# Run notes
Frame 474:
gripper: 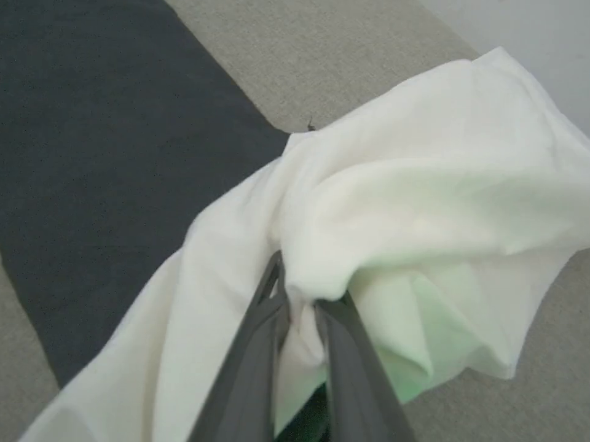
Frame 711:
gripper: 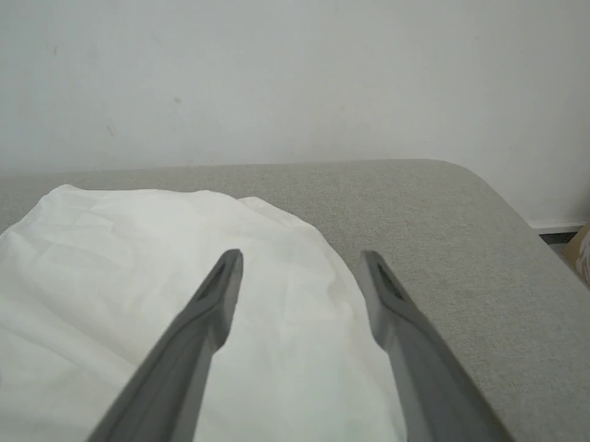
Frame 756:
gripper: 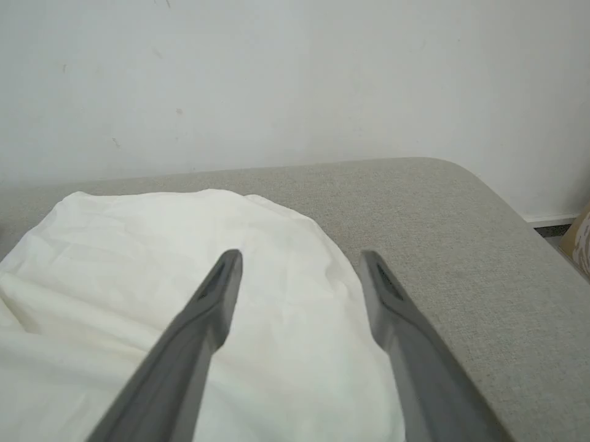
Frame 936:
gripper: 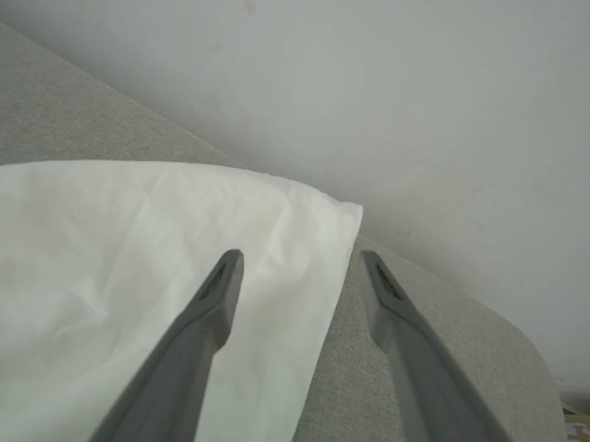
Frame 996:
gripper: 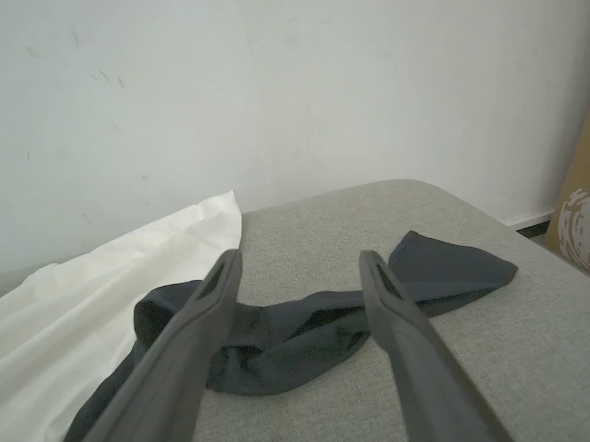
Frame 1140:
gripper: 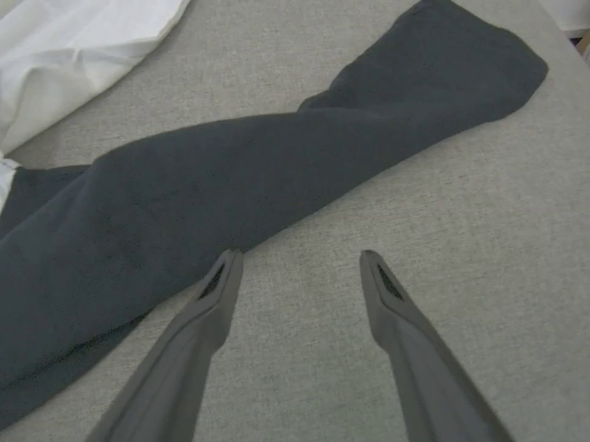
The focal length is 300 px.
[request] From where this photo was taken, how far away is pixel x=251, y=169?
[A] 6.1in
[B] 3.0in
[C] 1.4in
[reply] [A] 6.1in
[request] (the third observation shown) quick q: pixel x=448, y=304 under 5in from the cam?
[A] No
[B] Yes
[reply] [A] No
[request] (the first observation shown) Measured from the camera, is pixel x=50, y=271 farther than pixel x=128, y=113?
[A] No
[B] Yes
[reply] [A] No
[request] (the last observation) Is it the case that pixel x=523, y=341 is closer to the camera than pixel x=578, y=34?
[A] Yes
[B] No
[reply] [A] Yes
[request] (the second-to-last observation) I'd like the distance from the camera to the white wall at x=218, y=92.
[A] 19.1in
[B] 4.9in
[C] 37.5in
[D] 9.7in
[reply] [A] 19.1in
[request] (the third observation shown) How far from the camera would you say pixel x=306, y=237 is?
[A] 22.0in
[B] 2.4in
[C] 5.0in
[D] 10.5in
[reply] [D] 10.5in
